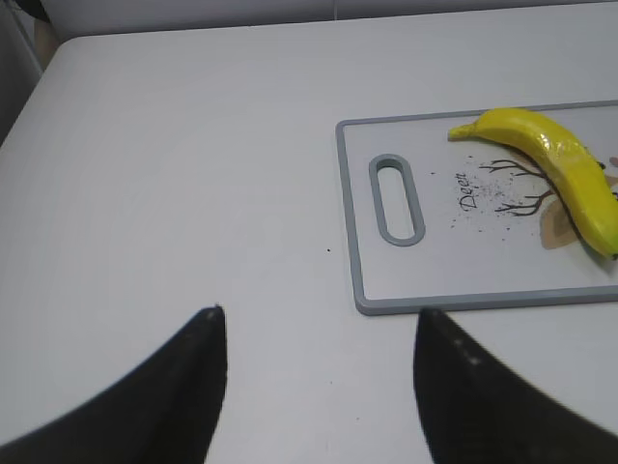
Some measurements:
Q1. how far apart the point at (33, 256) and the point at (560, 161)
Report lengths in mm.
A1. Around 471 mm.

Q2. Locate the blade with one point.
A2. I don't see any blade in this image.

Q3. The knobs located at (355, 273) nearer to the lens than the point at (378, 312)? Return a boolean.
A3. I can't spot any knobs.

Q4. What depth would a depth sensor at the camera report for the board located at (348, 212) in mm?
A4. It's roughly 432 mm from the lens.

